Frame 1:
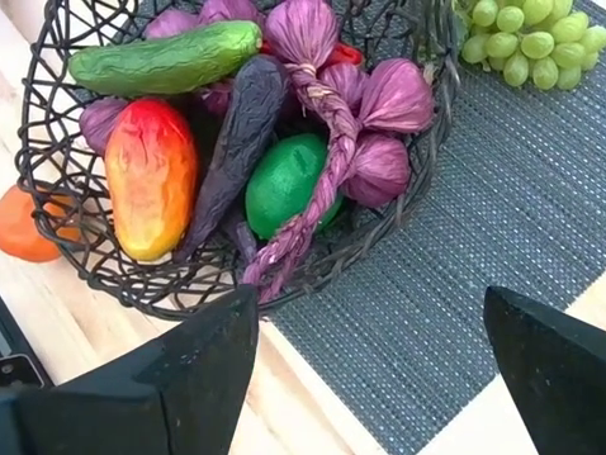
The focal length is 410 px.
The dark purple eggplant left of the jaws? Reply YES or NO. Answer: YES.
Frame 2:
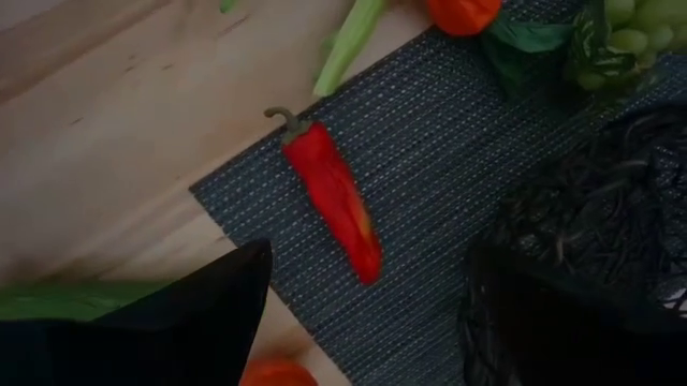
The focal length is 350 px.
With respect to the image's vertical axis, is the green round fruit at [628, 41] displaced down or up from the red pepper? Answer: Up.
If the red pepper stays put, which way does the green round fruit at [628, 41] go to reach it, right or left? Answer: Left.
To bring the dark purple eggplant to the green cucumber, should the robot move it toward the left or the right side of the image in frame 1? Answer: Left.
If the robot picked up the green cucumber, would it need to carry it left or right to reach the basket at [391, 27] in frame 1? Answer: Right.
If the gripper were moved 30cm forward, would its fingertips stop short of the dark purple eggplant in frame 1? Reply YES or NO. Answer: NO.
